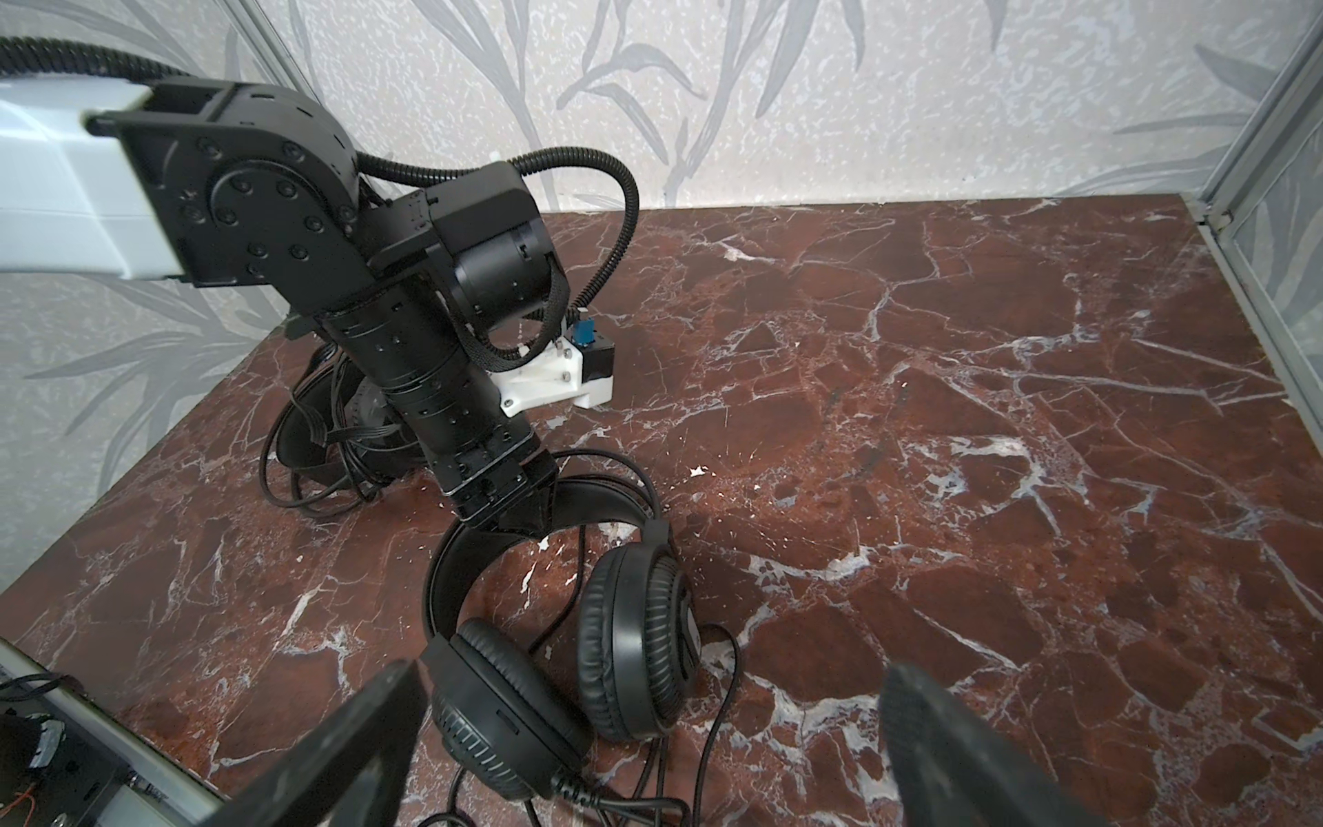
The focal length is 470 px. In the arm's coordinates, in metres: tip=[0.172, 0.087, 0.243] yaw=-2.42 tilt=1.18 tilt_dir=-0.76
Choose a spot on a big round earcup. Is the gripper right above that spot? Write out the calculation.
Big round earcup: pixel (659, 610)
Where the gripper would land: (732, 783)
Gap right in the picture ≈ -0.023 m
Gap up in the picture ≈ 0.064 m
Picture right, in the arm's axes = (cos(yaw), sin(yaw)) = (cos(-2.42), sin(-2.42)) = (-0.751, -0.661)
Picture up, in the arm's axes = (-sin(yaw), cos(yaw)) = (0.661, -0.751)
Move = gap right · picture right + gap up · picture up = -0.023 · (-0.751, -0.661) + 0.064 · (0.661, -0.751) = (0.060, -0.033) m
Target = tip + move = (0.172, 0.087) + (0.060, -0.033) = (0.232, 0.054) m
Length of the move = √(0.060² + (-0.033)²) = 0.068 m
Lined up (within 0.02 m)? 0.068 ≥ 0.02, so no
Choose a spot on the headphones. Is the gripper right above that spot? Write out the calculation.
Headphones: pixel (517, 733)
Where the gripper would land: (732, 783)
Gap right in the picture ≈ -0.100 m
Gap up in the picture ≈ 0.016 m
Picture right, in the arm's axes = (cos(yaw), sin(yaw)) = (cos(-2.42), sin(-2.42)) = (-0.751, -0.661)
Picture up, in the arm's axes = (-sin(yaw), cos(yaw)) = (0.661, -0.751)
Move = gap right · picture right + gap up · picture up = -0.100 · (-0.751, -0.661) + 0.016 · (0.661, -0.751) = (0.086, 0.054) m
Target = tip + move = (0.172, 0.087) + (0.086, 0.054) = (0.258, 0.141) m
Length of the move = √(0.086² + 0.054²) = 0.102 m
Lined up (within 0.02 m)? 0.102 ≥ 0.02, so no
